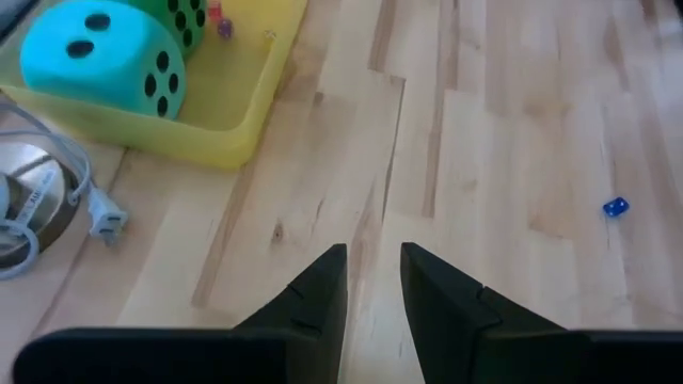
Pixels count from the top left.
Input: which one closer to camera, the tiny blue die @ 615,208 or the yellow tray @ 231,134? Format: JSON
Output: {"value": "yellow tray"}
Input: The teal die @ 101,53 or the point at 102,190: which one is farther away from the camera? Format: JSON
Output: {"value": "point at 102,190"}
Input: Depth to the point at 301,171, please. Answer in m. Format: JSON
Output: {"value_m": 0.303}
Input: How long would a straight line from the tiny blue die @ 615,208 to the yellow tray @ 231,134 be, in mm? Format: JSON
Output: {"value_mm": 342}
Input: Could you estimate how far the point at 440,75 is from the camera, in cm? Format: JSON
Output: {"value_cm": 37.2}
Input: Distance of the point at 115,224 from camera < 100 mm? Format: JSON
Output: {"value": false}
